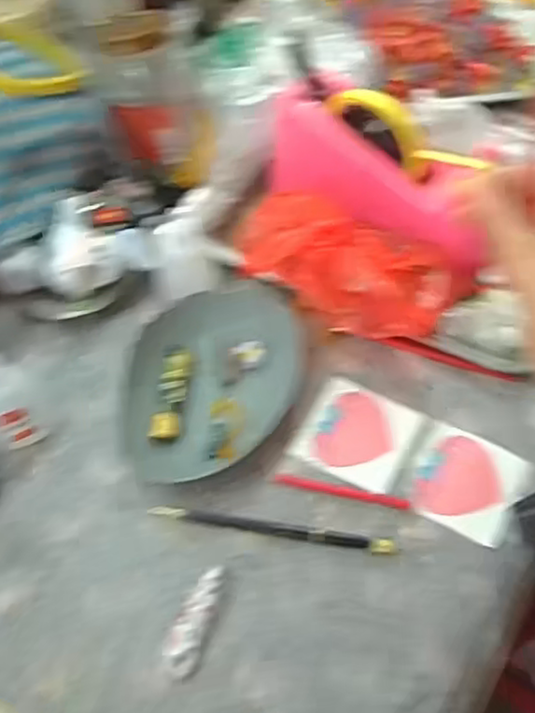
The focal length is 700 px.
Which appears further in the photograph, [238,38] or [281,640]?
[238,38]

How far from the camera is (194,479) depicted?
0.48 m

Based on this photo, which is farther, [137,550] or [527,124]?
[527,124]

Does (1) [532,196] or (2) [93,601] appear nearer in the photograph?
(1) [532,196]

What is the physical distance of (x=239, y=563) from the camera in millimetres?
450

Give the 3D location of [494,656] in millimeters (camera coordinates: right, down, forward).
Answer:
(141, 187, 422)

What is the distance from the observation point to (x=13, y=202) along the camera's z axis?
0.55 meters

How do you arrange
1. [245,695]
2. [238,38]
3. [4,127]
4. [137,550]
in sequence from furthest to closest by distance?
[238,38], [4,127], [137,550], [245,695]

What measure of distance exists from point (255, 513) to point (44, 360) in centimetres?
20.7

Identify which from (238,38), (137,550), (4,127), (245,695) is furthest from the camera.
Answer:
(238,38)

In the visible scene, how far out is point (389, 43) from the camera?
73.3 cm

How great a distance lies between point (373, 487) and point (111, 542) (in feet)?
0.58

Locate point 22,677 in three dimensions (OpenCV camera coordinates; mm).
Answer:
(-144, 190, 419)

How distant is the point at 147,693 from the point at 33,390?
232 mm

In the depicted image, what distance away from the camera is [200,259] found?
558 millimetres

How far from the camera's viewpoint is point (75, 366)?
21.54 inches

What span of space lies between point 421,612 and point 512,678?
0.71 m

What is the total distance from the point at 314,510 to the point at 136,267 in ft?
0.78

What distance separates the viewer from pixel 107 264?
0.55 m

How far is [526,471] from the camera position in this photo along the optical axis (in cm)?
48.2

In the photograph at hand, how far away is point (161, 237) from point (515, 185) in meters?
0.28

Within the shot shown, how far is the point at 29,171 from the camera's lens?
55.7cm

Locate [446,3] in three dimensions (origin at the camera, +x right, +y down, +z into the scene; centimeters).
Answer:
(19.7, -38.6, 76.4)
